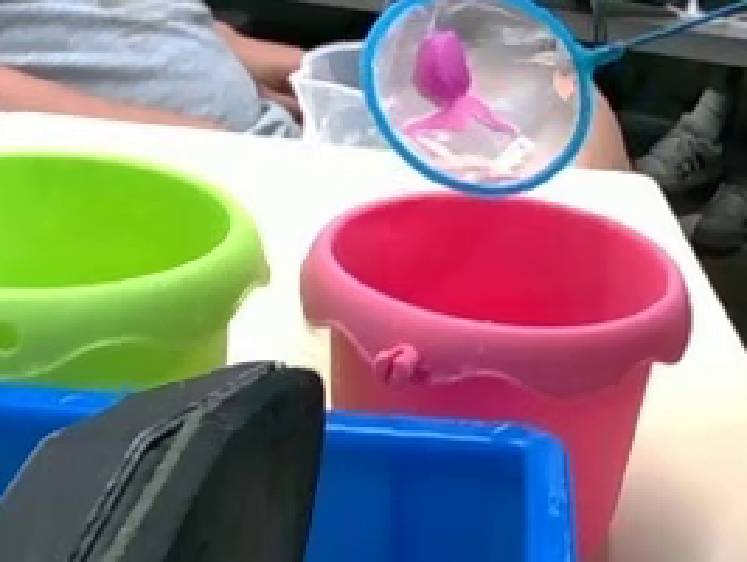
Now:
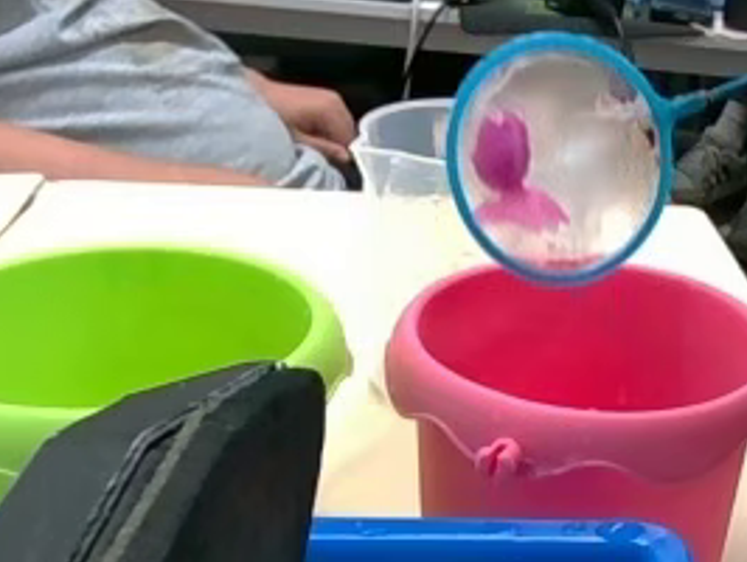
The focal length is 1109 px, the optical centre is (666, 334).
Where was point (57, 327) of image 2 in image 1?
out of view
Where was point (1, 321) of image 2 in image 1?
out of view
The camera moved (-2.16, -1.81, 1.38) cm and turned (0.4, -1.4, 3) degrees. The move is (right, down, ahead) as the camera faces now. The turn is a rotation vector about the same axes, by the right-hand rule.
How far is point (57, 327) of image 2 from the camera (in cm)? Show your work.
In image 1: out of view, so can't triangulate
Depth ~ 33.7 cm
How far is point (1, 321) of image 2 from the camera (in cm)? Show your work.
In image 1: out of view, so can't triangulate
Depth ~ 32.5 cm
